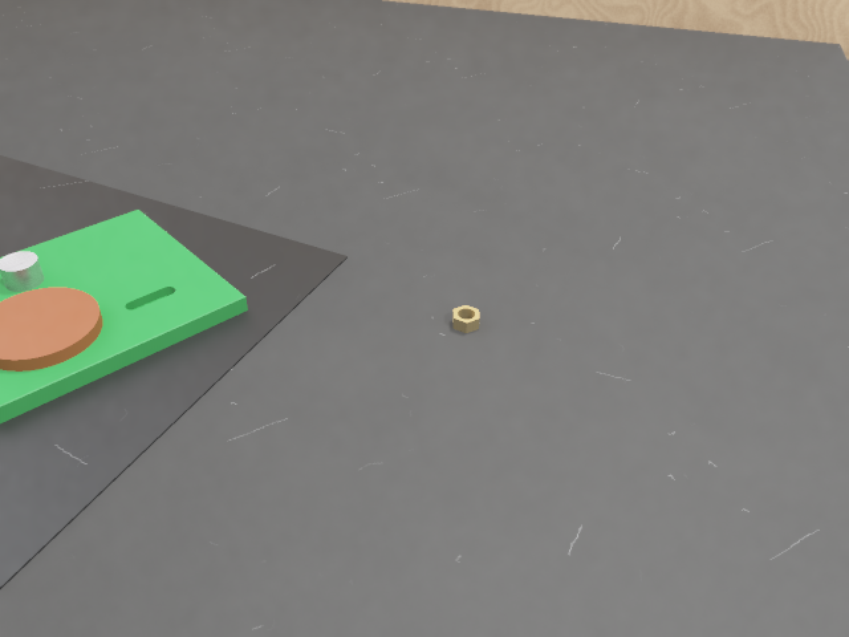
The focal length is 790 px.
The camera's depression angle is 37°.
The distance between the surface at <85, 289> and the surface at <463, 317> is 0.190m.
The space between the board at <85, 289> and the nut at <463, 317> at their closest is 0.103m.
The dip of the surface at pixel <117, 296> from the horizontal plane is 0°.
